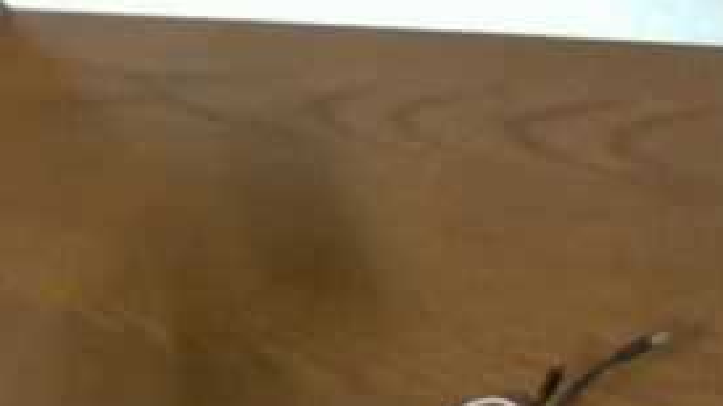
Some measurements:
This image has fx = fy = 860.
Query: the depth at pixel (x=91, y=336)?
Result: 30.3 inches
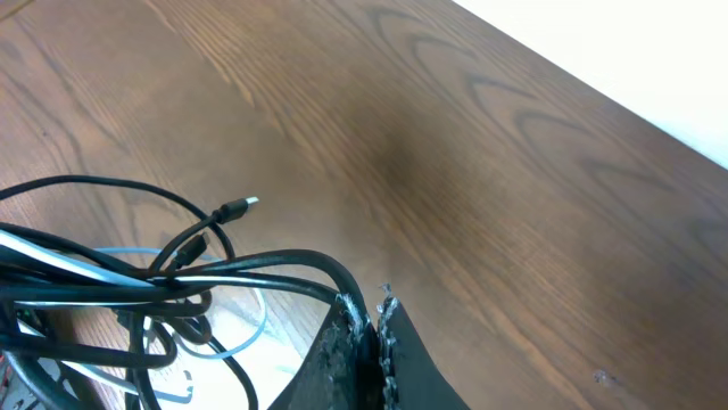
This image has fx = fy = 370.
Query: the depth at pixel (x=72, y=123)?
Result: 22.9 inches
